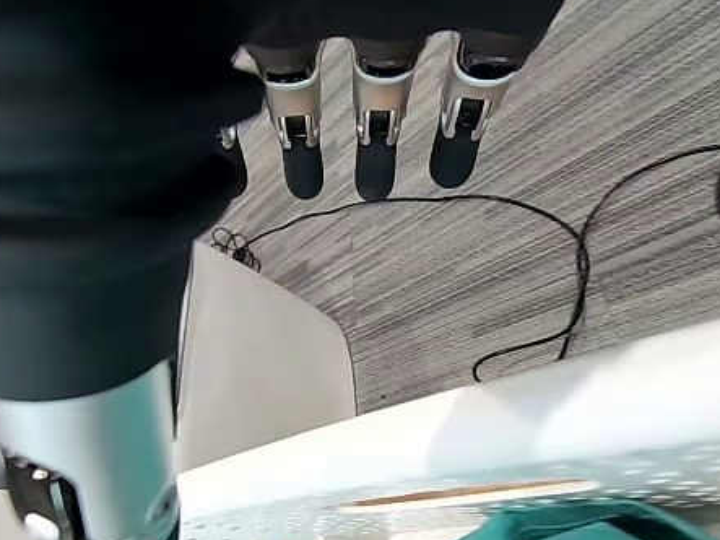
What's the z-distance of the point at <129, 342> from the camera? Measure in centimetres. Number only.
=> 7.1
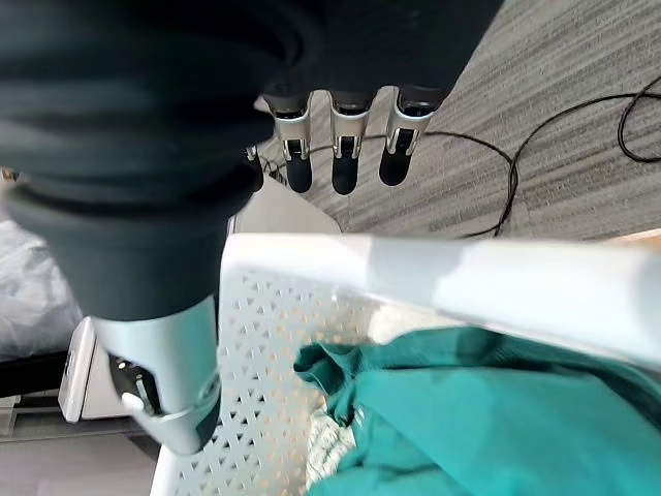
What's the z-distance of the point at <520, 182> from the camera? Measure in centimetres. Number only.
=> 62.3
